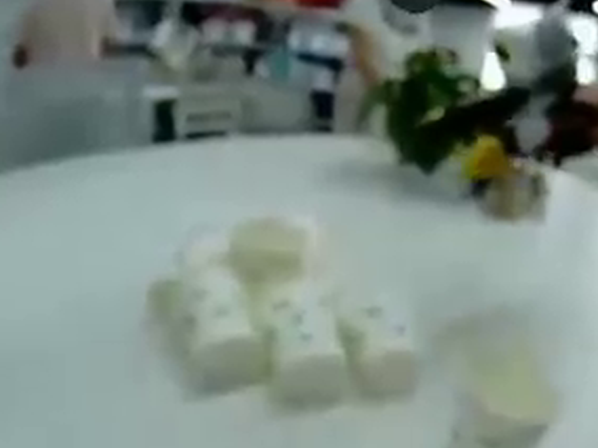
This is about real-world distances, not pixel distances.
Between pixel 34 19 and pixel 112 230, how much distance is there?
199.3 centimetres

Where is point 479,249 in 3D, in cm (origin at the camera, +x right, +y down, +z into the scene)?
(28.7, 3.0, 67.9)

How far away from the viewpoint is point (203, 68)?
3392mm

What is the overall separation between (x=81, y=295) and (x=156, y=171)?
532 millimetres

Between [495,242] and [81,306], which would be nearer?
[81,306]

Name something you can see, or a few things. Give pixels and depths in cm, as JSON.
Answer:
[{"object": "paper cups", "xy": [285, 322], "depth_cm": 32.7}, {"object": "white desk", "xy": [32, 385], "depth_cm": 29.8}, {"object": "green plant", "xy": [422, 102], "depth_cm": 85.1}]

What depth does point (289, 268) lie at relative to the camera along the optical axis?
38.4 cm

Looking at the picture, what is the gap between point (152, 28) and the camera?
14.840ft

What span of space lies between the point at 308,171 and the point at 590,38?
518.2cm

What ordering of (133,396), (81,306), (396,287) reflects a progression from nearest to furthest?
(133,396) < (81,306) < (396,287)

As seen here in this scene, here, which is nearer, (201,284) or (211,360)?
(211,360)

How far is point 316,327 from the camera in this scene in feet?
1.048

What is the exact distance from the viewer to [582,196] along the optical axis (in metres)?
1.369

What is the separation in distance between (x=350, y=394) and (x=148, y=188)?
1.991 ft

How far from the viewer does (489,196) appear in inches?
35.23

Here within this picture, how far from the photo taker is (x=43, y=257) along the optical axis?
513mm

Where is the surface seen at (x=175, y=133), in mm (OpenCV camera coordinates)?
(-818, -642, 2948)

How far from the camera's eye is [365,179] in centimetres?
99.2
